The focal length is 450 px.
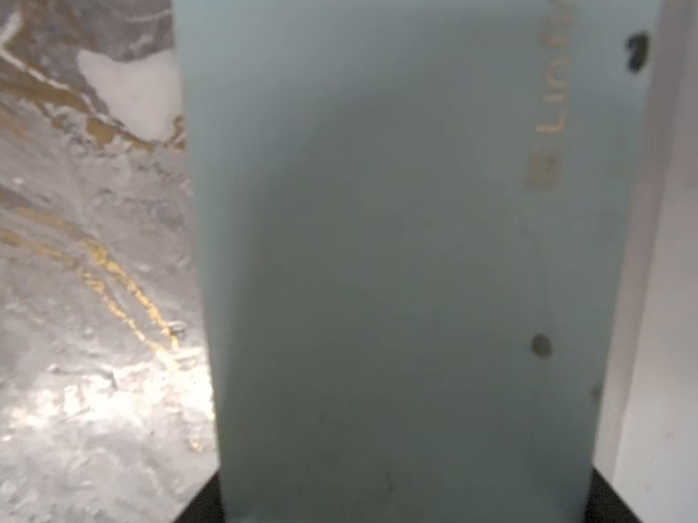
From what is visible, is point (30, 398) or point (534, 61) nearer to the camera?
point (534, 61)

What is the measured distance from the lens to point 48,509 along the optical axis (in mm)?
131

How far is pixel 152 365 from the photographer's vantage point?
11.7 centimetres

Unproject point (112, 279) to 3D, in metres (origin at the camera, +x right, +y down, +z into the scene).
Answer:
(-0.052, 0.003, 0.109)

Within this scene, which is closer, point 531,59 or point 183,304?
point 531,59

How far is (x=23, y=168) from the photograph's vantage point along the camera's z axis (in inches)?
3.94

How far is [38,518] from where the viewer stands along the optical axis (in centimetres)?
13.1

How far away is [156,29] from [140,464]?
10.0 cm

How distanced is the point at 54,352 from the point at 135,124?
5.4 cm

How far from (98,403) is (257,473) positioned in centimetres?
7.2

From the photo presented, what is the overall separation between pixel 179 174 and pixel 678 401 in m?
0.157

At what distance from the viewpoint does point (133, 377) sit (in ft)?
0.388

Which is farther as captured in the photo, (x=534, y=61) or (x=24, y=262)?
(x=24, y=262)

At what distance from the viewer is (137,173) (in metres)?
0.101

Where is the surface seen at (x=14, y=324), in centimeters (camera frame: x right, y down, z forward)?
(-7.4, 1.3, 11.2)

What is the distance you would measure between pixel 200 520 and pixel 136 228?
58 millimetres

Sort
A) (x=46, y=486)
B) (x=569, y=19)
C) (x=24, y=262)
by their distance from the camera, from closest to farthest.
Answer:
1. (x=569, y=19)
2. (x=24, y=262)
3. (x=46, y=486)

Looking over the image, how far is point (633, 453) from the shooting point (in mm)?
137

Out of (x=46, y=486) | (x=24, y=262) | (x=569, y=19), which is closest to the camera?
(x=569, y=19)

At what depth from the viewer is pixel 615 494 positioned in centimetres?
6.8

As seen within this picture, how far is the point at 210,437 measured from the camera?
0.413ft

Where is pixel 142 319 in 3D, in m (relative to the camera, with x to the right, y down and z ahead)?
(-0.047, 0.012, 0.113)
